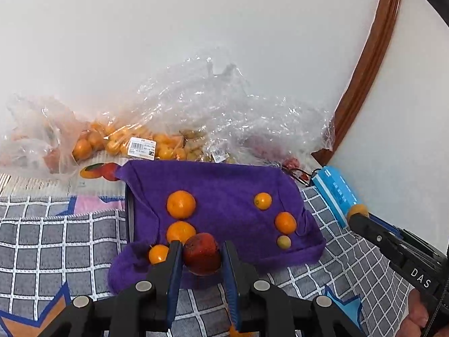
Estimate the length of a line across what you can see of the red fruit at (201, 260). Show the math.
Actual size ≈ 2.4 cm
Endpoints: (196, 234), (205, 275)
Apparent size = √((205 - 196)² + (275 - 234)²) = 42 px
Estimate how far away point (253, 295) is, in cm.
7.2
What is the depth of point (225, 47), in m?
0.367
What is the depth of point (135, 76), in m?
0.365
